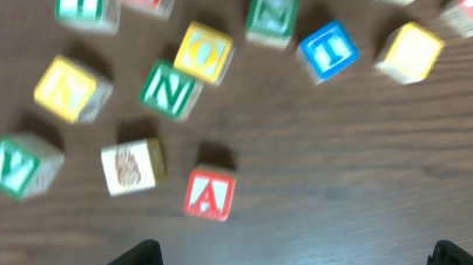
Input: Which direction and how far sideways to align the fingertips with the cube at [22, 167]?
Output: The lateral move that lines the hand up with the cube at [22, 167] is 6.8 in to the left.
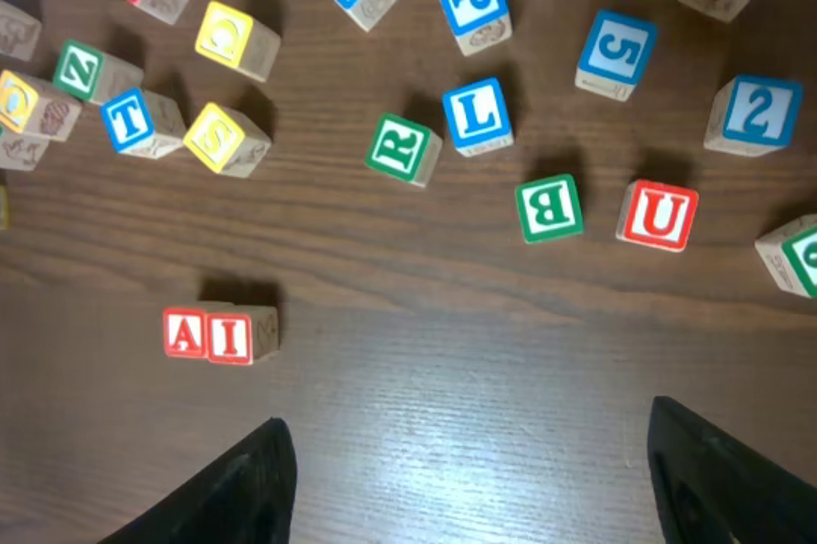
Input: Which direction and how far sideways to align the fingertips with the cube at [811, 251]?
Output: The lateral move that lines the hand up with the cube at [811, 251] is 6.6 in to the right.
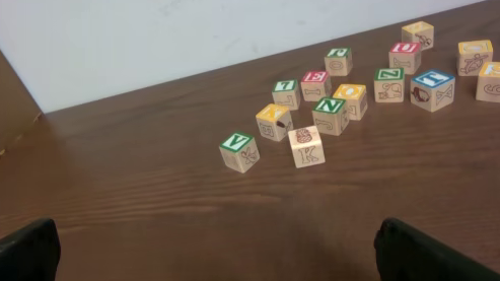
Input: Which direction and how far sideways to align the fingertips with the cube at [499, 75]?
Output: The lateral move that lines the hand up with the cube at [499, 75] is 11.0 in to the right.
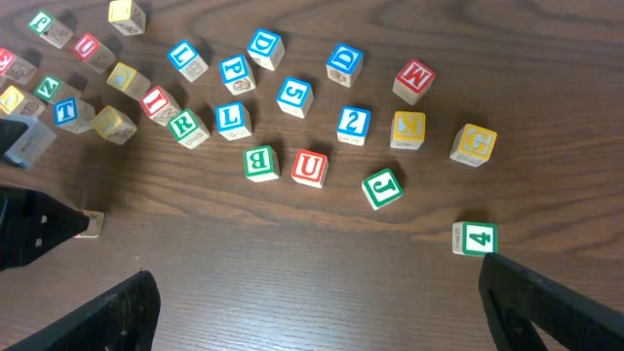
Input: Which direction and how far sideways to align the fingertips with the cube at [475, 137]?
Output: The lateral move that lines the hand up with the cube at [475, 137] is 6.3 in to the right.
